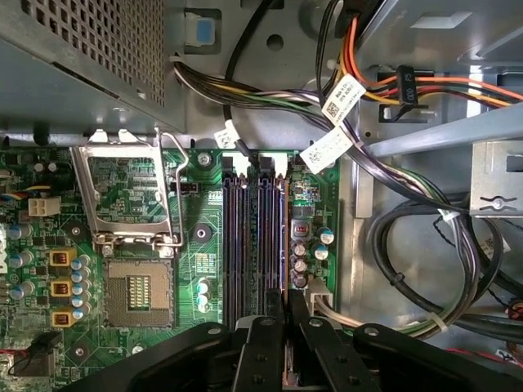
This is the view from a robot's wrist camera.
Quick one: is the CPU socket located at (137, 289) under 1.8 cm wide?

no

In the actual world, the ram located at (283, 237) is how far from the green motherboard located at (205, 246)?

Roughly 47 mm in a straight line.

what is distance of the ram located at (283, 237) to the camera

Maybe 184 mm.

